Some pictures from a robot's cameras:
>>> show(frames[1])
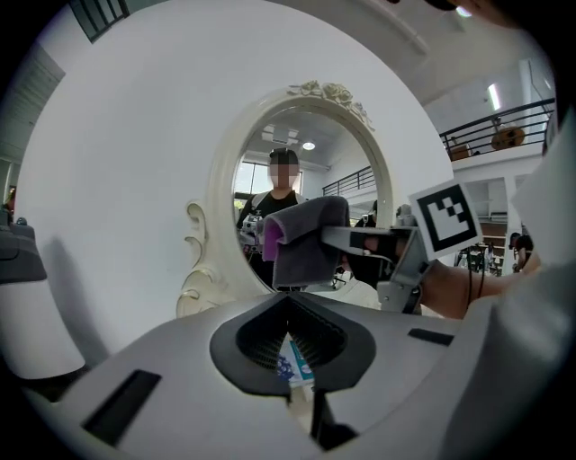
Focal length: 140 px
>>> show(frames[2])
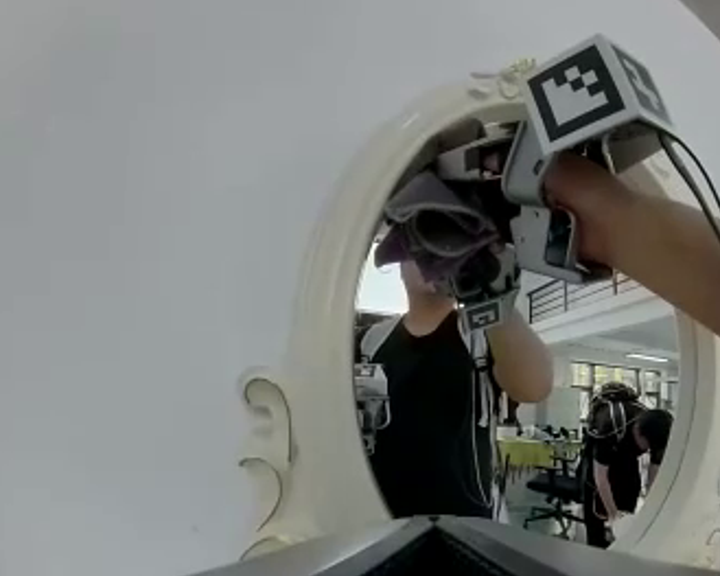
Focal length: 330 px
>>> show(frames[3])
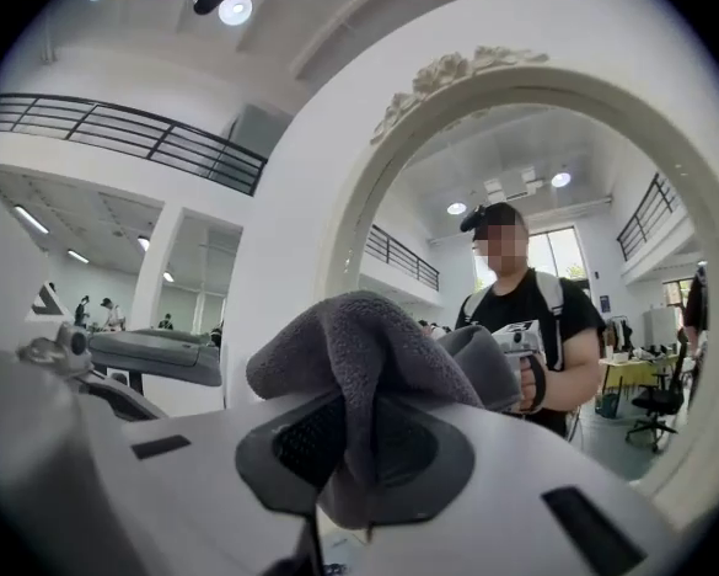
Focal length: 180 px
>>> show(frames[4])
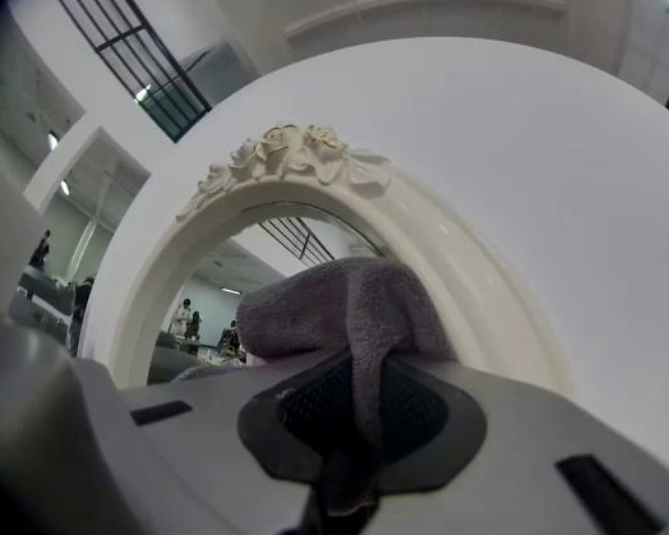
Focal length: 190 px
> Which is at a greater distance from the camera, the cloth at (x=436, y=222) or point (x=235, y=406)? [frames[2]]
the cloth at (x=436, y=222)
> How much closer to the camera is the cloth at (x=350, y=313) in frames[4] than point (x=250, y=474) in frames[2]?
13.1 centimeters
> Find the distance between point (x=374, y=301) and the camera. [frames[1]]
35.7 centimeters
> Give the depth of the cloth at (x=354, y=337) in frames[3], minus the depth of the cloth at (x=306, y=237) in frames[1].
-9.9 centimeters
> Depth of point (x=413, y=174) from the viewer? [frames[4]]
11.2 centimeters
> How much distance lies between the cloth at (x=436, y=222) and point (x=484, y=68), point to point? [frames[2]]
21.2 centimeters
